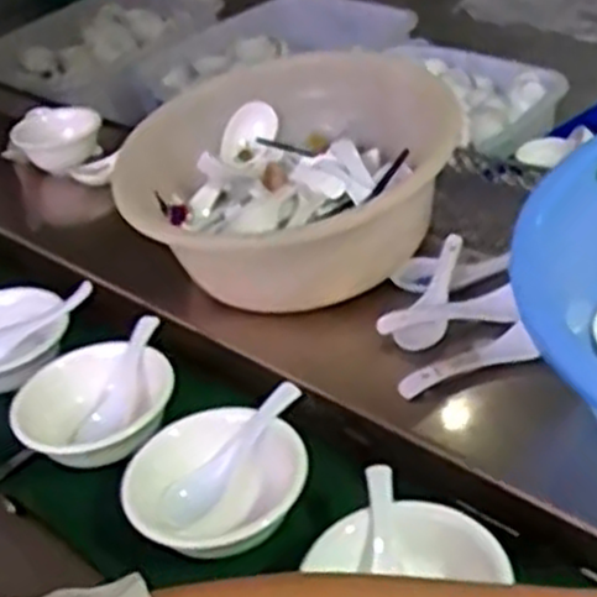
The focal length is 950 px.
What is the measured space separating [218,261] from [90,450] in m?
0.158

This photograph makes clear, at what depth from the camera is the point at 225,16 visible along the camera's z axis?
2823mm

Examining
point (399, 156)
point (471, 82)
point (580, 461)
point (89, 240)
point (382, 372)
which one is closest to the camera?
point (580, 461)

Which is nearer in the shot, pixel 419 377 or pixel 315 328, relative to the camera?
pixel 419 377

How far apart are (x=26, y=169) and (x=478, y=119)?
4.120 ft

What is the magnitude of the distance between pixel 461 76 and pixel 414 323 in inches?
67.76

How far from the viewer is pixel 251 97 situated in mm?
833

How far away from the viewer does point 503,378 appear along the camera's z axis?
629mm

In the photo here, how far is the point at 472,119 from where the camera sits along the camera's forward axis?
205.2cm

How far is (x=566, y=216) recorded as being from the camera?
626mm

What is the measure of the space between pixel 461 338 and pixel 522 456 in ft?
0.336

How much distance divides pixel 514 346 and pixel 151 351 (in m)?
0.269

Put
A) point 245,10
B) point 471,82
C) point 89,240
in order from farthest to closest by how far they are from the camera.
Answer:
point 245,10, point 471,82, point 89,240

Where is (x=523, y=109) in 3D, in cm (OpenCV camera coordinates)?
(49.8, -41.9, 206.9)

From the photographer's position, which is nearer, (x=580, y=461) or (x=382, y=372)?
(x=580, y=461)

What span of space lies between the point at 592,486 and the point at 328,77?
0.425 m

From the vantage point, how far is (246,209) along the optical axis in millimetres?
760

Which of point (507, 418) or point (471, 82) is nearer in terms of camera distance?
point (507, 418)

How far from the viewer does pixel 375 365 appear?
68.8 cm

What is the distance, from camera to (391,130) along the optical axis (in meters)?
0.817

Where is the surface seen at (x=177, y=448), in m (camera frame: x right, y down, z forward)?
(-0.080, 0.099, 0.637)

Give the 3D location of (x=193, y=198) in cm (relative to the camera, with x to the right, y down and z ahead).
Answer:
(-8.9, -8.5, 80.9)

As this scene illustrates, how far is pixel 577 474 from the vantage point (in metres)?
0.594
